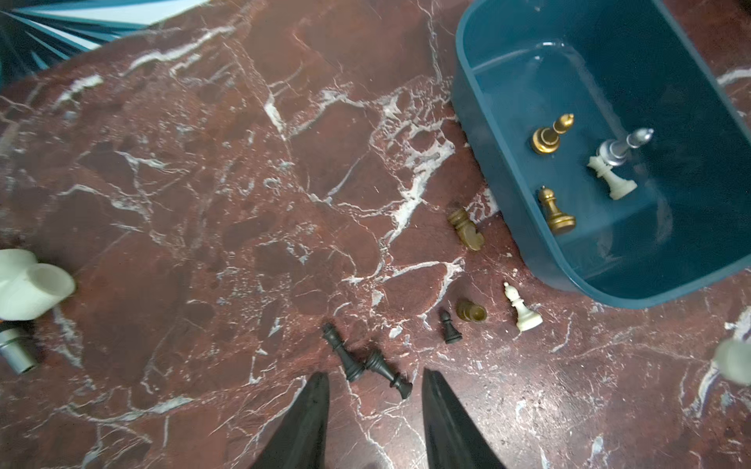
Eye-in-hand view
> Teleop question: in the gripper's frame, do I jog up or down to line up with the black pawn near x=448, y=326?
down
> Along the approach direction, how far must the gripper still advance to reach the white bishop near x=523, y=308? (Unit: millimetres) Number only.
108
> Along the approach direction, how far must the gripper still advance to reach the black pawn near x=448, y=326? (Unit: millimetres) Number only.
102
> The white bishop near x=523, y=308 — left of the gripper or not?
No.
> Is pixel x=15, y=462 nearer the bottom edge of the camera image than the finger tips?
Yes.
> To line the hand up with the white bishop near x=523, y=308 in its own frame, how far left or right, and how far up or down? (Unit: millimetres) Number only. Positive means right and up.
125, -65
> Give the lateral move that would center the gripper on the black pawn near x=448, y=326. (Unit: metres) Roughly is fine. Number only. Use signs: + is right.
0.06
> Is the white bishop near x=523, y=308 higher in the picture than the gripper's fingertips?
Yes.
